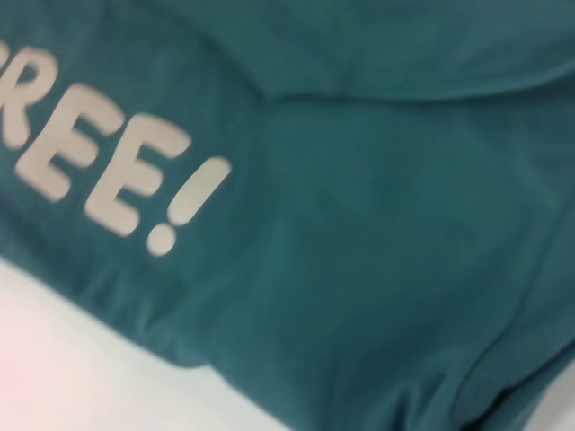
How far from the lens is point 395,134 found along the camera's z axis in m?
0.234

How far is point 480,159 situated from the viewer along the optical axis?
0.745ft

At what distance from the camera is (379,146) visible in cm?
23.3

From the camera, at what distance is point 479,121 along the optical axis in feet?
0.755
